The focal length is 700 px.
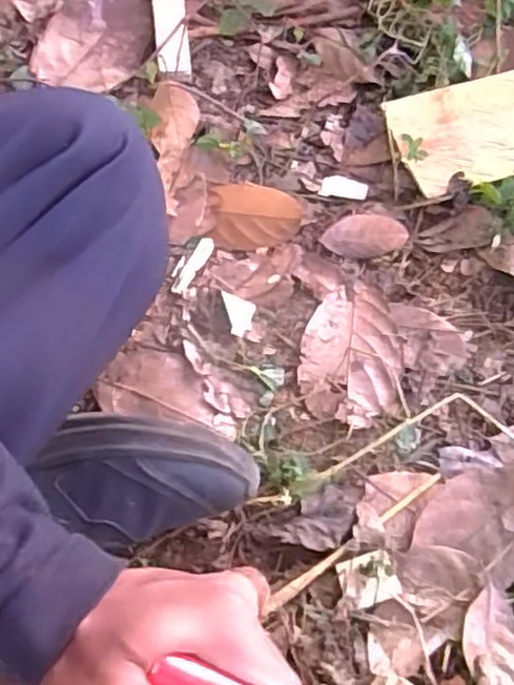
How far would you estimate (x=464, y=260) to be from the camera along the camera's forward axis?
605mm

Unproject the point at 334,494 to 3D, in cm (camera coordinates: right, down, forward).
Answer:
(5.8, 11.0, 52.1)

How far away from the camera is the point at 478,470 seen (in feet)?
1.704

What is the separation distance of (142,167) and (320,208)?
0.890 feet

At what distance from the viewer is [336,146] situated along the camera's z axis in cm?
65.4

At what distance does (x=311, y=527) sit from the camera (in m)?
0.511

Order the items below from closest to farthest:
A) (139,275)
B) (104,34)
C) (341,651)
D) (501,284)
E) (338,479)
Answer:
1. (139,275)
2. (341,651)
3. (338,479)
4. (501,284)
5. (104,34)

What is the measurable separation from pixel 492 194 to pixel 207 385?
298mm

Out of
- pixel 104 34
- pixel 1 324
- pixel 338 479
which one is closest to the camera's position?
pixel 1 324

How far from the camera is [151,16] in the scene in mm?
695

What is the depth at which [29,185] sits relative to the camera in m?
0.363

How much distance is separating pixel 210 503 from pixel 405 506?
5.89 inches

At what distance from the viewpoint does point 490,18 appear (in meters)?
0.674

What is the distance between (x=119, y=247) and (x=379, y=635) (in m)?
0.308

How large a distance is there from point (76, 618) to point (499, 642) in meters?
0.301

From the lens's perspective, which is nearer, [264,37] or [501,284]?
[501,284]

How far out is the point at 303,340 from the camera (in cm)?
57.6

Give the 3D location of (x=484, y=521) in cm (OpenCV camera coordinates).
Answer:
(16.3, 12.7, 50.7)

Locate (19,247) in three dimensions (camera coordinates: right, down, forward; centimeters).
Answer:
(-12.5, -5.1, 37.0)

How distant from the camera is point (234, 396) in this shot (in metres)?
0.558

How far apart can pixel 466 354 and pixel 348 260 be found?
0.130 m

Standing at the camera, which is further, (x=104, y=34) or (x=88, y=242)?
(x=104, y=34)

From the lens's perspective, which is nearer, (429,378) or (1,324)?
(1,324)
